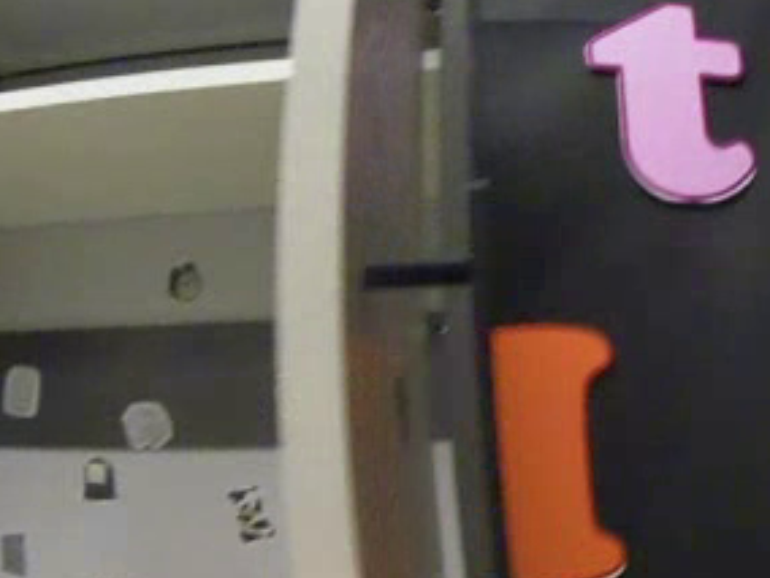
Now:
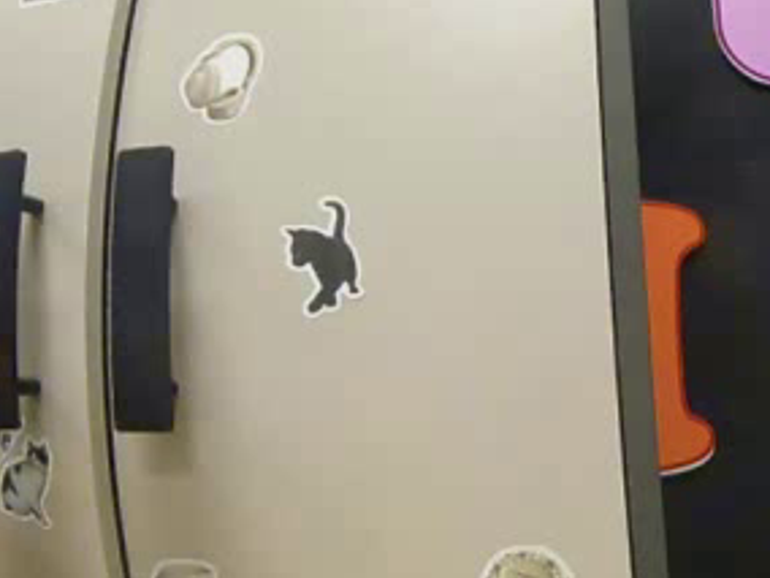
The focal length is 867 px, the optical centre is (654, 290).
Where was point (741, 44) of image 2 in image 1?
[649, 162]
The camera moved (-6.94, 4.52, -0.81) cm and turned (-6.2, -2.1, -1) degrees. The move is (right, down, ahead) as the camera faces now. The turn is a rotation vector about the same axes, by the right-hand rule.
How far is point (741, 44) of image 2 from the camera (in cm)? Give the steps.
Match in image 1: (649, 162)
Lens distortion: too large to triangulate
Estimated depth ≈ 95.2 cm
